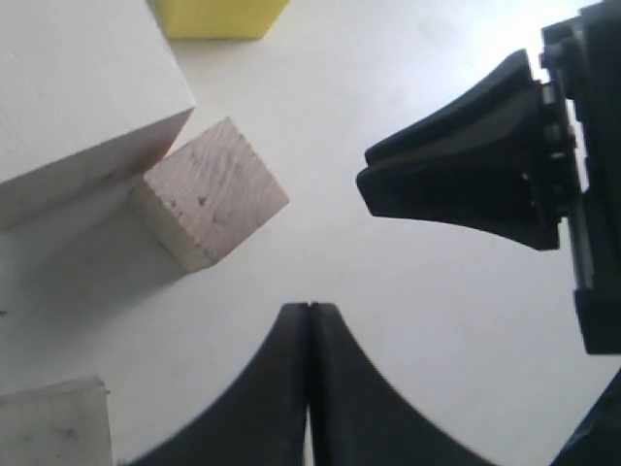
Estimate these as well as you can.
Splitting the image down the middle, would the right piece hold more or less of the yellow cube at (186,18) than the left piece?
less
If the small wooden cube at (208,196) and the large pale wooden cube at (98,101) got mixed up and traded places, where would the small wooden cube at (208,196) sit relative to the large pale wooden cube at (98,101) afterward, left or right?
left
Panning a tight window horizontally from the large pale wooden cube at (98,101) toward the small wooden cube at (208,196): is that a pan to the left or right?
right
Want the yellow cube at (186,18) closer to the image centre? Push it from which side, right or left?
left
If a background remover erased everything farther away than the nearer of the yellow cube at (186,18) and the large pale wooden cube at (98,101), would the yellow cube at (186,18) survive?
no
If a waterline drawn on the image rose steadily from its bottom edge, which of the large pale wooden cube at (98,101) or the small wooden cube at (208,196) would it reach last?
the large pale wooden cube
